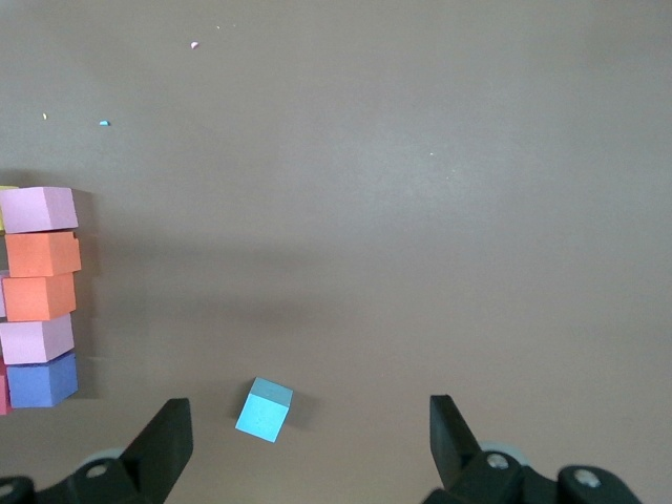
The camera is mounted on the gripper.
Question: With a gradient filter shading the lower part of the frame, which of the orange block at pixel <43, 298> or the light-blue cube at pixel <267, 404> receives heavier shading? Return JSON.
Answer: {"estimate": "the light-blue cube"}

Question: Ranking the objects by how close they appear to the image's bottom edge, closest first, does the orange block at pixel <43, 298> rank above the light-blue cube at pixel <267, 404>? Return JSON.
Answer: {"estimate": "no"}

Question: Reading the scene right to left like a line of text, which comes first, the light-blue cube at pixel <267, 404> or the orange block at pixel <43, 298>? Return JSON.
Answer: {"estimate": "the light-blue cube"}

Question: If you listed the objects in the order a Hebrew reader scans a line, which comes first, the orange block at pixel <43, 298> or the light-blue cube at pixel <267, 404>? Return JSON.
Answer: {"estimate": "the light-blue cube"}

